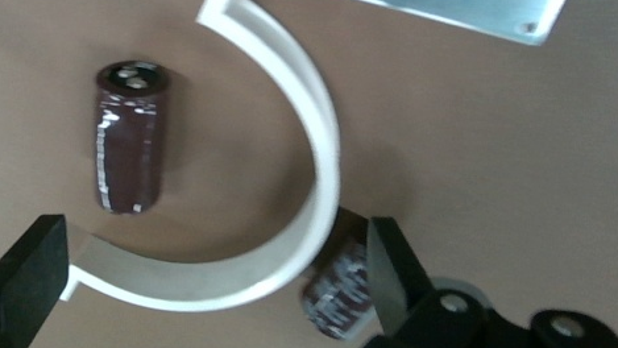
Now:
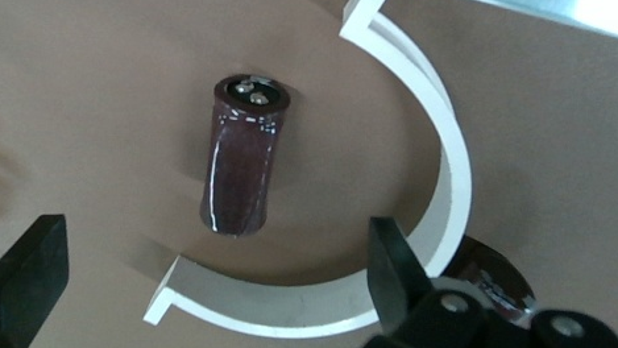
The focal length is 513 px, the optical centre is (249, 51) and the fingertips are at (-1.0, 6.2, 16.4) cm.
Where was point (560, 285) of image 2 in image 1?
[443, 256]
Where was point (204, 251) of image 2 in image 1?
[113, 230]
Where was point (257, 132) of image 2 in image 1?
[137, 115]
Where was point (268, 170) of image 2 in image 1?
[155, 151]
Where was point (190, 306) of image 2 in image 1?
[96, 283]
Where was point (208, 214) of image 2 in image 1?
[99, 193]
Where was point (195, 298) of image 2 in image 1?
[101, 275]
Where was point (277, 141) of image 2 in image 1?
[165, 124]
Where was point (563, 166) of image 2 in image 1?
[434, 144]
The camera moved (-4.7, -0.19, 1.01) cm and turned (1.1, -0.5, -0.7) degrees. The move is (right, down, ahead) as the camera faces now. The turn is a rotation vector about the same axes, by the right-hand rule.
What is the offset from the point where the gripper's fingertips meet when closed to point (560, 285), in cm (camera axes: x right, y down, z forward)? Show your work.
In image 1: (443, 256)
Lens distortion: small
With the camera's turn undone = (443, 256) rotated by (-1.1, 0.5, 0.7) degrees = (447, 271)
Parallax in x = 447 − 560 = -113 px
Pixels from centre = 447 − 249 = 198 px
Depth = (focal length × move right − pixels from centre × move ahead) ÷ parallax = (513 × (-4.7) − 198 × 1.01) ÷ (-113) = (-2411.1 − 199.98) ÷ (-113) = -2611.08 ÷ (-113) = 23.1 cm
Right of the camera ≈ 14.2 cm
Down from the camera ≈ 10.7 cm
Offset = (right, down, depth) − fingertips = (14.2, 10.7, 23.1) − (-1.0, 6.2, 16.4) = (15.2, 4.5, 6.7) cm
Would closing now pinch that exact spot? no
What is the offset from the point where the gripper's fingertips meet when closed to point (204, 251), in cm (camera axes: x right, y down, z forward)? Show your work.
In image 1: (113, 230)
Lens distortion: small
With the camera's turn undone = (113, 230) rotated by (-1.1, 0.5, 0.7) degrees = (115, 239)
Parallax in x = 115 − 204 = -89 px
Pixels from centre = 115 − 249 = -134 px
Depth = (focal length × move right − pixels from centre × move ahead) ÷ parallax = (513 × (-4.7) − (-134) × 1.01) ÷ (-89) = (-2411.1 − (-135.34)) ÷ (-89) = -2275.76 ÷ (-89) = 25.6 cm
Right of the camera = (x − centre x) × depth ÷ focal length = (204 − 249) × 25.6 ÷ 513 = -2.2 cm
Down from the camera = (y − centre y) × depth ÷ focal length = (251 − 51) × 25.6 ÷ 513 = 10.0 cm
Offset = (right, down, depth) − fingertips = (-2.2, 10.0, 25.6) − (-1.0, 6.2, 16.4) = (-1.2, 3.8, 9.2) cm
Would closing now pinch that exact spot? no
